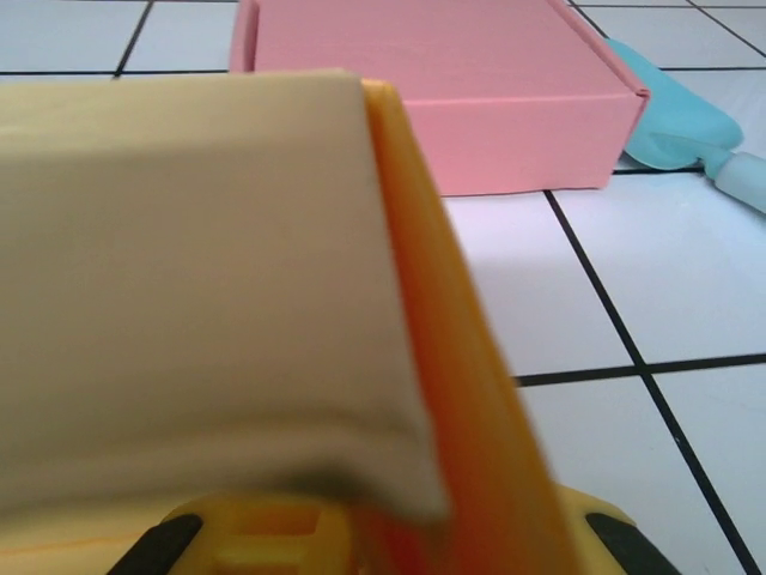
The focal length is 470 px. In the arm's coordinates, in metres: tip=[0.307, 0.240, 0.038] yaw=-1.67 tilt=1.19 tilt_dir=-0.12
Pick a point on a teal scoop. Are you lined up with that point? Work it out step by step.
Teal scoop: pixel (682, 131)
Going straight down, the gripper lands at: (387, 516)
Gap right in the picture ≈ 0.141 m
Gap up in the picture ≈ 0.168 m
Picture right, in the arm's axes = (cos(yaw), sin(yaw)) = (cos(-1.67), sin(-1.67)) = (-0.099, -0.995)
Picture up, in the arm's axes = (-sin(yaw), cos(yaw)) = (0.995, -0.099)
Move = gap right × picture right + gap up × picture up = 0.141 × (-0.099, -0.995) + 0.168 × (0.995, -0.099) = (0.153, -0.157) m
Goal = tip + move = (0.307, 0.240) + (0.153, -0.157) = (0.460, 0.083) m
Length of the move = √(0.153² + (-0.157)²) = 0.219 m
Lined up (within 0.02 m)? 0.219 ≥ 0.02, so no
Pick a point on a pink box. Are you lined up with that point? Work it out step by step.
Pink box: pixel (522, 102)
Going straight down, the gripper lands at: (387, 516)
Gap right in the picture ≈ 0.049 m
Gap up in the picture ≈ 0.127 m
Picture right, in the arm's axes = (cos(yaw), sin(yaw)) = (cos(-1.67), sin(-1.67)) = (-0.099, -0.995)
Picture up, in the arm's axes = (-sin(yaw), cos(yaw)) = (0.995, -0.099)
Move = gap right × picture right + gap up × picture up = 0.049 × (-0.099, -0.995) + 0.127 × (0.995, -0.099) = (0.122, -0.061) m
Goal = tip + move = (0.307, 0.240) + (0.122, -0.061) = (0.429, 0.179) m
Length of the move = √(0.122² + (-0.061)²) = 0.136 m
Lined up (within 0.02 m)? 0.136 ≥ 0.02, so no
